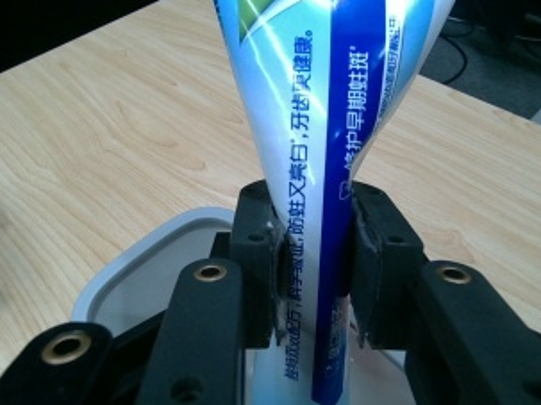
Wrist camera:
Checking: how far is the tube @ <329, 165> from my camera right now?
0.082m

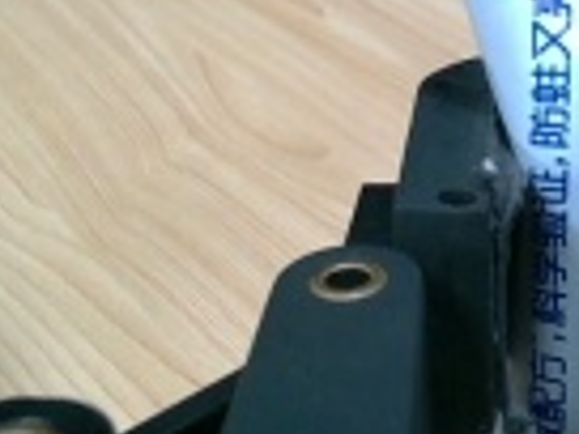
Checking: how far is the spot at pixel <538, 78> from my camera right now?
0.082m

